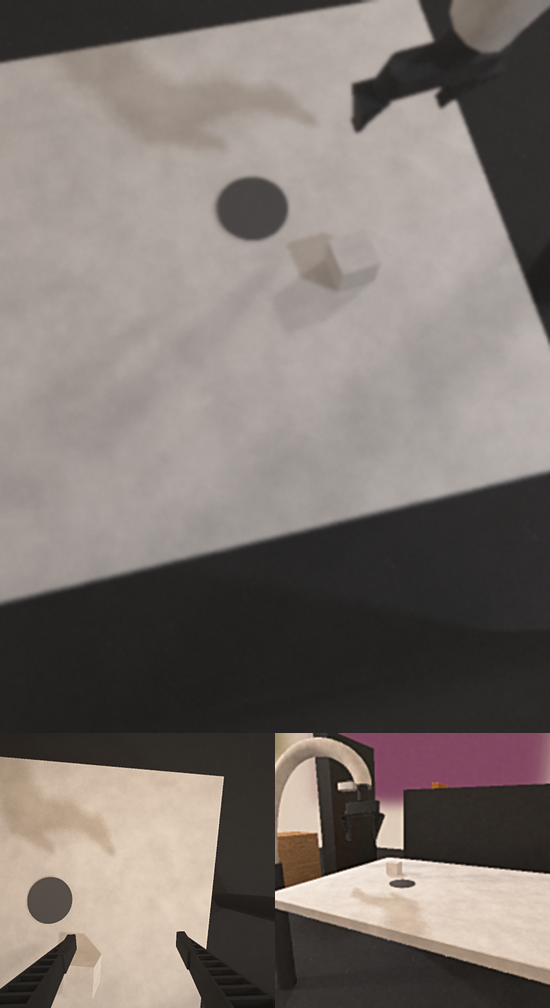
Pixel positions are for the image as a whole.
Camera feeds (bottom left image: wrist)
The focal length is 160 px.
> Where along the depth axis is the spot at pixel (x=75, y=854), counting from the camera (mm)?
roughly 329 millimetres
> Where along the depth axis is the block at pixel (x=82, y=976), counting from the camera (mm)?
roughly 257 millimetres
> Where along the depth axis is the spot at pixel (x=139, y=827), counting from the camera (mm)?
roughly 333 millimetres
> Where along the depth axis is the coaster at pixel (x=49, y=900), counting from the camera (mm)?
roughly 316 millimetres
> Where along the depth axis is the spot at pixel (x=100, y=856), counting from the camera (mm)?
roughly 328 millimetres
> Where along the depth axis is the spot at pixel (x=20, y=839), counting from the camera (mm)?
roughly 333 millimetres
